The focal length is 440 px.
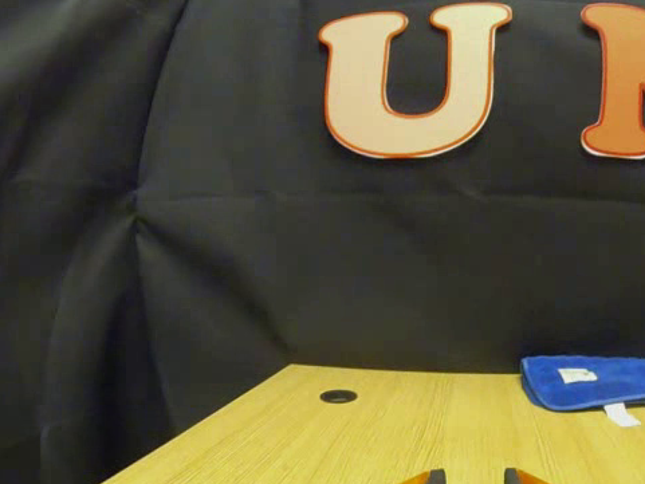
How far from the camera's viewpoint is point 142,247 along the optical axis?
2.572ft

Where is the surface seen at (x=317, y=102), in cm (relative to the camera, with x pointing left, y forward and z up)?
(2.3, 69.2, 26.3)

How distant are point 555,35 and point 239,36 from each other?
546mm

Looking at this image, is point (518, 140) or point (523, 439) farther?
point (518, 140)

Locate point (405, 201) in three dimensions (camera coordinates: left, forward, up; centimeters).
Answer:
(-12.8, 66.6, 7.3)

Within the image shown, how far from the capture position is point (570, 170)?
552 millimetres

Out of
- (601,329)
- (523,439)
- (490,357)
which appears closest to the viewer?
(523,439)

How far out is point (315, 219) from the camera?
0.71 m

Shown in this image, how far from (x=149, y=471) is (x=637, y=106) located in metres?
0.83

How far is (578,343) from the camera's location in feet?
1.90

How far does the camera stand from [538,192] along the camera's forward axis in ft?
1.90

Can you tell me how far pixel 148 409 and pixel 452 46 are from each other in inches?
36.26

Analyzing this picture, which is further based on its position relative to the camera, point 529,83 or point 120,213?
point 120,213

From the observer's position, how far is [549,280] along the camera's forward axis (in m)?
0.59

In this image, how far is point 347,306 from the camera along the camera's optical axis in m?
0.72

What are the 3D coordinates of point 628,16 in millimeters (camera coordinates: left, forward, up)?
(-435, 477, 449)

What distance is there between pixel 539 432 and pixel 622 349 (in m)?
0.27

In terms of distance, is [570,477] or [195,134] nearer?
[570,477]

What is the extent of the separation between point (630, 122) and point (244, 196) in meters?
0.64

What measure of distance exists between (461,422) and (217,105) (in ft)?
2.30

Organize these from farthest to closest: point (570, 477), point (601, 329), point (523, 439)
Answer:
point (601, 329)
point (523, 439)
point (570, 477)

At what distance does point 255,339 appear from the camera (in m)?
0.77

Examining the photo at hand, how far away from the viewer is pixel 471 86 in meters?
0.61
